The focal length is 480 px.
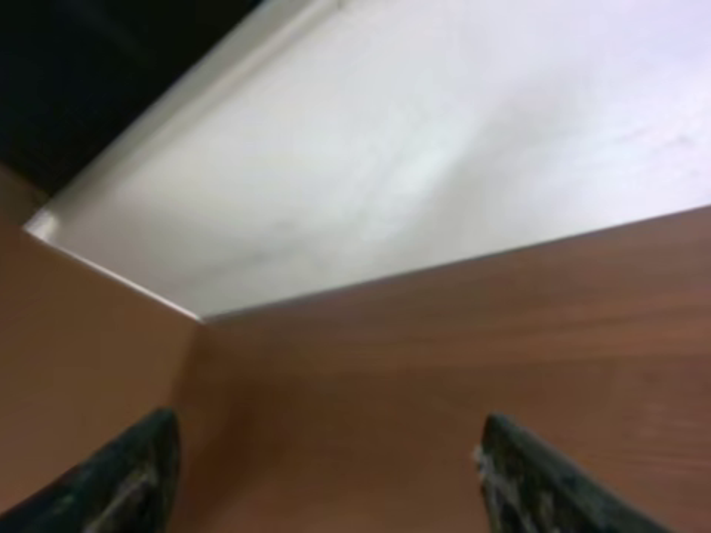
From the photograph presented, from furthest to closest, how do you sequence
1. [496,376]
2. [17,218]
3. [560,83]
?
1. [17,218]
2. [496,376]
3. [560,83]

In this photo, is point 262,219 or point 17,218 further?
point 17,218

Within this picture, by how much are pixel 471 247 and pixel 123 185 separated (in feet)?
1.60

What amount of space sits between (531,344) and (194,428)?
0.65 metres

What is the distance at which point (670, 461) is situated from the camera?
1.308ft

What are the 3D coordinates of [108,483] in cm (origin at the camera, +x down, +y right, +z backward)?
(3.0, -3.4, -6.5)

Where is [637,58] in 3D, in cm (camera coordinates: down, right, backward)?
(-15.4, 20.8, -36.2)

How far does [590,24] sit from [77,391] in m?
0.97

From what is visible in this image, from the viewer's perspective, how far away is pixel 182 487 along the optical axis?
828 millimetres

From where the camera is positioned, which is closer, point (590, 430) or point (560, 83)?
point (560, 83)

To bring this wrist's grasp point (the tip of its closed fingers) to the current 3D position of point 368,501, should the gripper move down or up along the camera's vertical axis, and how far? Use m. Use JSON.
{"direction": "down", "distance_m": 0.243}

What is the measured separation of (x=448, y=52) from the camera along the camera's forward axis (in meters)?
0.39

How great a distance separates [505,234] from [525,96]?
0.20 metres

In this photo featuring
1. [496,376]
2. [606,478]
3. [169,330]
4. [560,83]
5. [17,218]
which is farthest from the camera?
[169,330]

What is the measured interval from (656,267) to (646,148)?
121mm

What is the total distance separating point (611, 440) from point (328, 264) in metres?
0.43

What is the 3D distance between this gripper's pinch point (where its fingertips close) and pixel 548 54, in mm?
372

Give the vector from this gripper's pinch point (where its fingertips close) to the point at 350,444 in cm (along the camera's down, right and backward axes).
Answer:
(19.8, -0.3, -53.1)

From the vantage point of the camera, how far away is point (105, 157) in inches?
26.52

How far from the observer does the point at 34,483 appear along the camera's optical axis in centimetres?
80.8

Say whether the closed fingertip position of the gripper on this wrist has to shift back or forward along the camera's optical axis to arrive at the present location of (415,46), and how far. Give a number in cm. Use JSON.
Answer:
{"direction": "forward", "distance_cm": 29.3}

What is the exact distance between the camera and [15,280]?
0.84m

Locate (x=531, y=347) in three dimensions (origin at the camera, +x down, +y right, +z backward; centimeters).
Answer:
(8.7, 18.9, -52.7)

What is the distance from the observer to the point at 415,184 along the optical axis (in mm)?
535

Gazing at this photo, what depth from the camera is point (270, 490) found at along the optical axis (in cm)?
68.2

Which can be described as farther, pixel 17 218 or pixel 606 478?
pixel 17 218

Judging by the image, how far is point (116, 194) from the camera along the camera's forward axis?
0.69 metres
